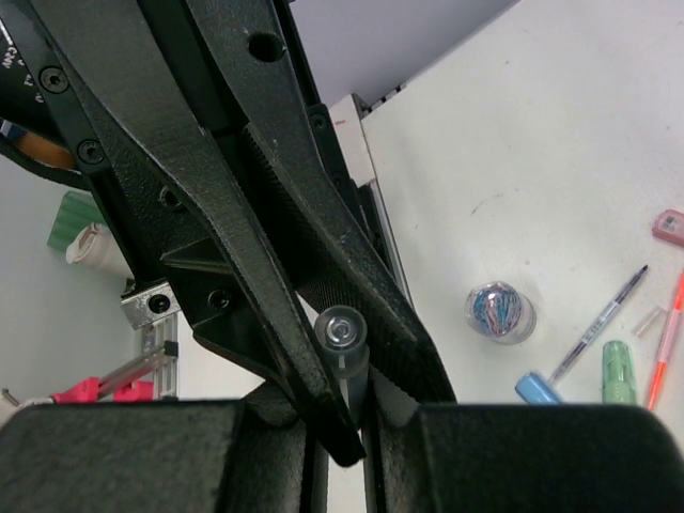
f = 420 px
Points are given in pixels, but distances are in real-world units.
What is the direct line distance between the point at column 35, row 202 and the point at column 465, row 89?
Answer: 232.3 centimetres
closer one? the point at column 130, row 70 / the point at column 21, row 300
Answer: The point at column 130, row 70
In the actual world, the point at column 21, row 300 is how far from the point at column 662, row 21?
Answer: 240.9 centimetres
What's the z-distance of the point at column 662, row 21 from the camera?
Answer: 45.1 centimetres
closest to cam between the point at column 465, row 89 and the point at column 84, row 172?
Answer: The point at column 84, row 172
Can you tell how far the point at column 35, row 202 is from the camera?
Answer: 210.4 centimetres
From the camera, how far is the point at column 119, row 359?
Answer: 222.1 centimetres
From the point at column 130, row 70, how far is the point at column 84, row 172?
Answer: 3.8 centimetres
